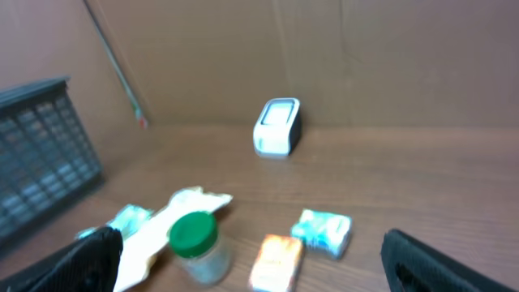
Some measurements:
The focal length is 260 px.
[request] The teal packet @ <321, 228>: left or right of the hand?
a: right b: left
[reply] a
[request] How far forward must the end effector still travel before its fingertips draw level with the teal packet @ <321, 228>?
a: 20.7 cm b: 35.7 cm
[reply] a
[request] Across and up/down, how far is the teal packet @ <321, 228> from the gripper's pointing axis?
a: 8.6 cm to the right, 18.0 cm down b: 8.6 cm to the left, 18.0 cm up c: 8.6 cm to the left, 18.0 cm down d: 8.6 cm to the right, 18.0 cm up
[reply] a
